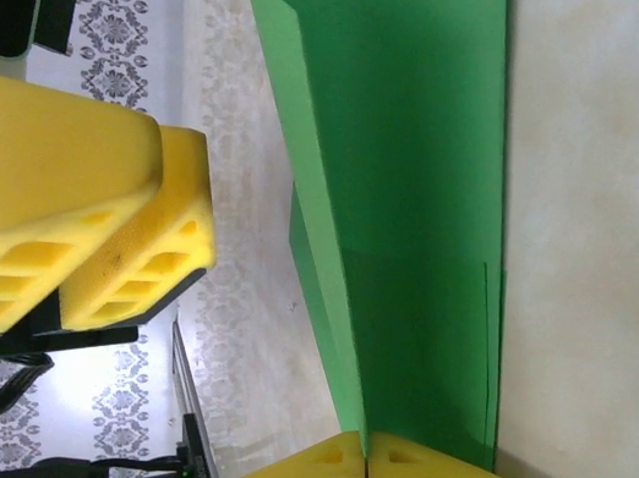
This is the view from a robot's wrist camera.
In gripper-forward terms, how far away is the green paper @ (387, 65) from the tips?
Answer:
About 17 mm.
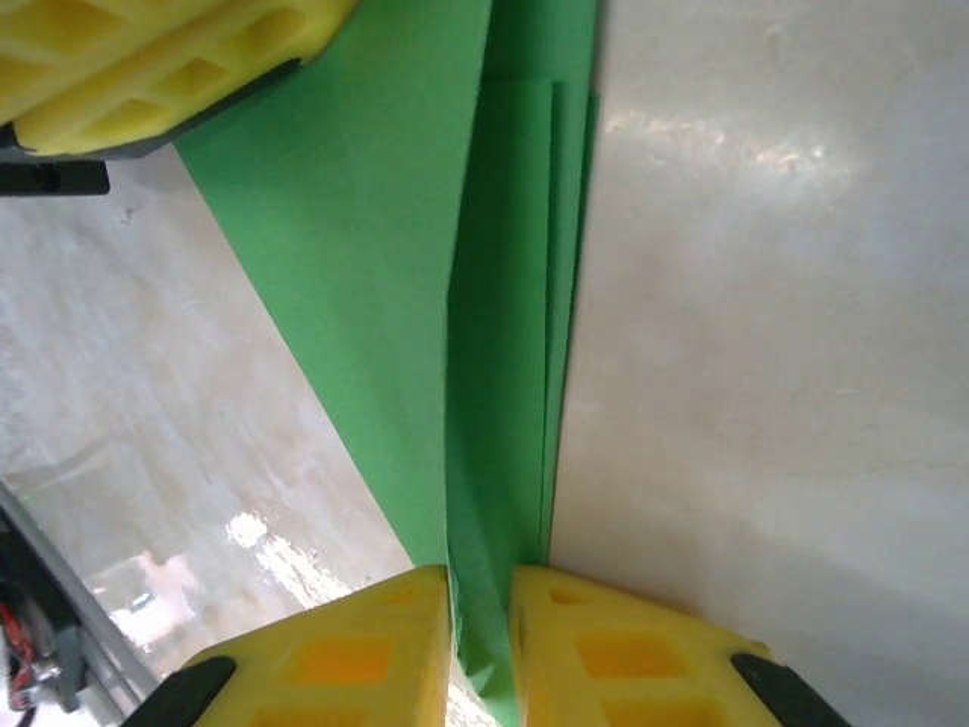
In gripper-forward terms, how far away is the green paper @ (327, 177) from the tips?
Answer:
About 28 mm.
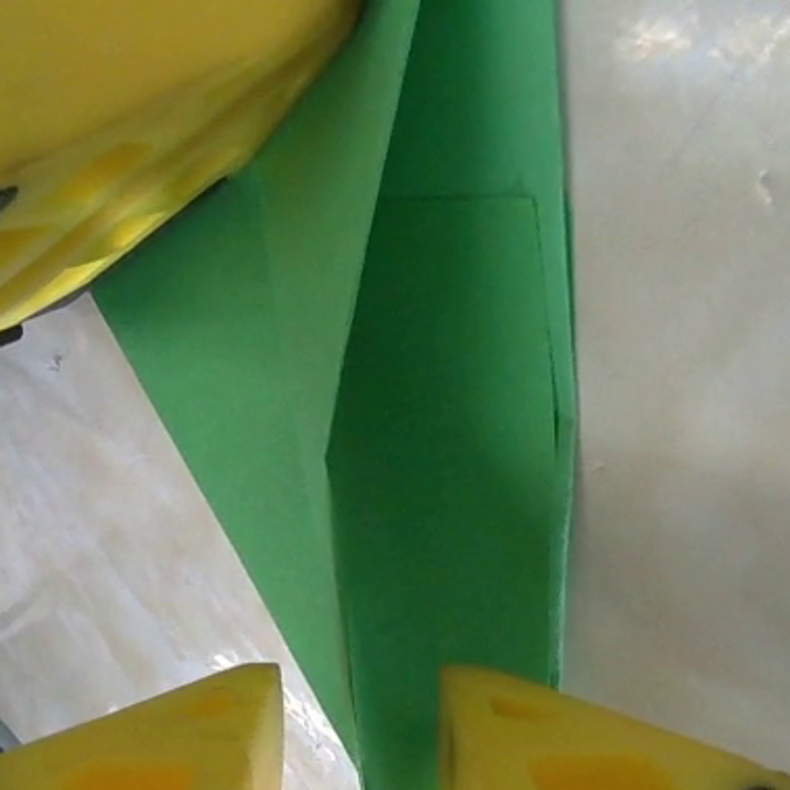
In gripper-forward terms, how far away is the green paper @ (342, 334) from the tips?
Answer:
About 23 mm.
